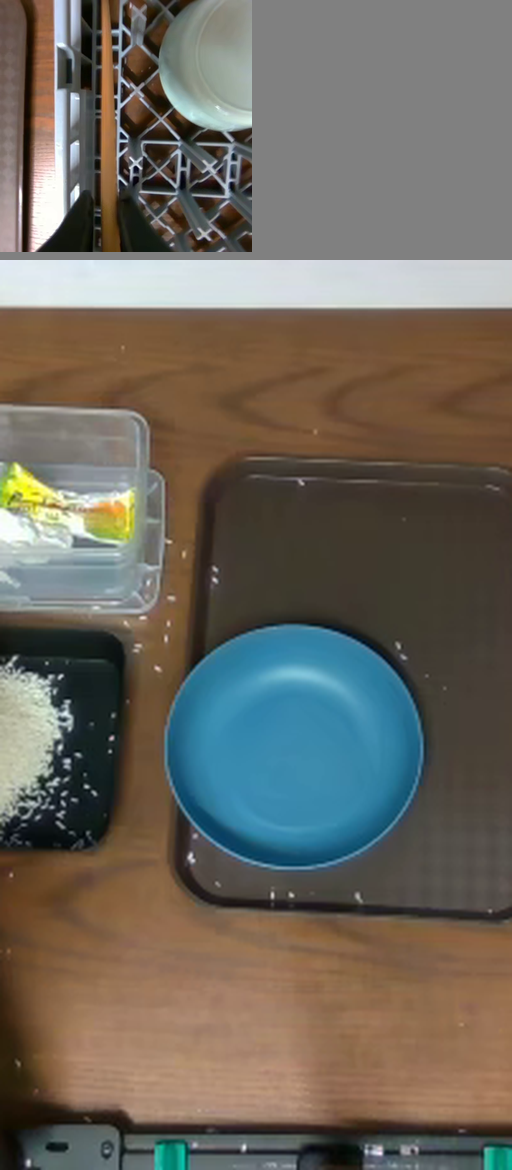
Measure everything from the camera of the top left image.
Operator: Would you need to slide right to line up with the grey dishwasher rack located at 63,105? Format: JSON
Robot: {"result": false}
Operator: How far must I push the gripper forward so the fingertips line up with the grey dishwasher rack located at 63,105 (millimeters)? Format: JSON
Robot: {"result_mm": 85}
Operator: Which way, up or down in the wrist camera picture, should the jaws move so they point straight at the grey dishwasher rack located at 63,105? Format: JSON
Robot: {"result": "up"}
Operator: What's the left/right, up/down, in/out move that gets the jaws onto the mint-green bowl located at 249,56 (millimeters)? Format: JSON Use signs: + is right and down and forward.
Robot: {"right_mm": 96, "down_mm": -51, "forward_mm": 79}
